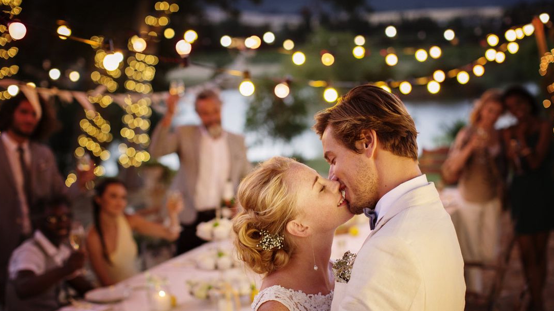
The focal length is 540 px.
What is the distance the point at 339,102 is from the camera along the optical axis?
158 cm

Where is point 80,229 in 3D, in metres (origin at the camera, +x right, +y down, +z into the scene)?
(-0.94, 0.35, 2.59)

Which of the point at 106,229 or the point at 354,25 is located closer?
the point at 106,229

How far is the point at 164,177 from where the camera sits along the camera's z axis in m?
7.48

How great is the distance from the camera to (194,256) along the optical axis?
11.9ft

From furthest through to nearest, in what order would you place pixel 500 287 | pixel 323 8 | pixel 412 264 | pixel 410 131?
pixel 323 8, pixel 500 287, pixel 410 131, pixel 412 264

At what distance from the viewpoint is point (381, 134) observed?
1.49 meters

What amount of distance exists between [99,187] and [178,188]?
899 mm

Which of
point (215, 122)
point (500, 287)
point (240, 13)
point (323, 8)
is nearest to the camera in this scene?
point (500, 287)

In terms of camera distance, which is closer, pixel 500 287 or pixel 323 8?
pixel 500 287

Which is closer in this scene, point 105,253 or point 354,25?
point 105,253

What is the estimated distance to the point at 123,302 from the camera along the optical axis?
268 cm

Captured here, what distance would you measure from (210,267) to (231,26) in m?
7.68

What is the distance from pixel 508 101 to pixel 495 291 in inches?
71.4

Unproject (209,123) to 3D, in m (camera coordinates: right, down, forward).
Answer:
(-0.57, -0.27, 4.58)

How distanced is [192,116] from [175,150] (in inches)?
240

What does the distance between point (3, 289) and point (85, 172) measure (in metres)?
0.97

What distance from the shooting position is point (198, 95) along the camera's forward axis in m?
4.45

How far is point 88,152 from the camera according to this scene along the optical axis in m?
7.38

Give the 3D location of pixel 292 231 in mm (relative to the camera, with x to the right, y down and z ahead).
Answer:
(50, 243, 1741)

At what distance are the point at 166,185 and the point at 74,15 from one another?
8.36 ft

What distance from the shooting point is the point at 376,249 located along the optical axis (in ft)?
4.29

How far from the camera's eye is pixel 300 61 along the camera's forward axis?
3.63m
